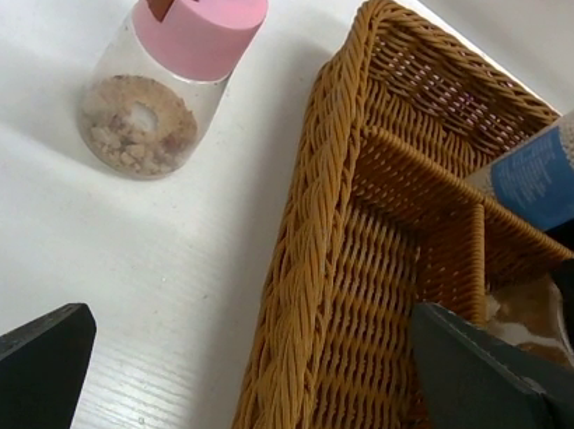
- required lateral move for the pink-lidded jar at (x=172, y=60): left
